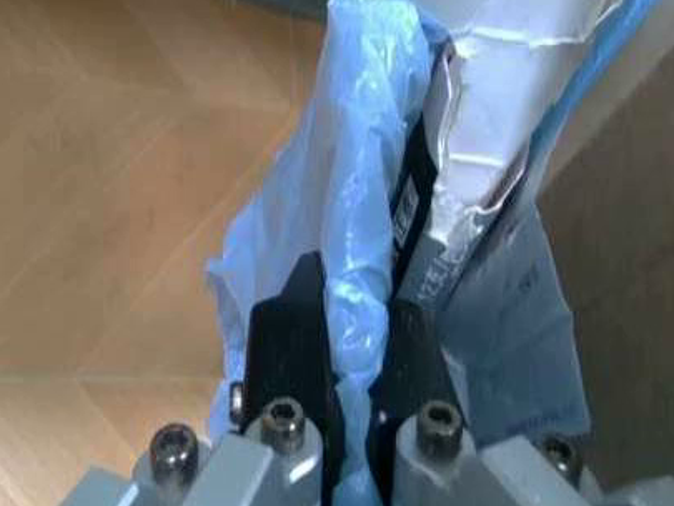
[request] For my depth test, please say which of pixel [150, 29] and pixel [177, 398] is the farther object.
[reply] Farther: pixel [150, 29]
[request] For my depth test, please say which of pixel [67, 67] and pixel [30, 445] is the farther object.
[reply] Farther: pixel [67, 67]
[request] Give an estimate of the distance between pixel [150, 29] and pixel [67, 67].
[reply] That's roughly 174 millimetres.
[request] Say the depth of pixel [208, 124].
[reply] Roughly 1040 millimetres from the viewpoint.
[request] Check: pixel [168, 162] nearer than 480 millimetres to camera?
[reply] No
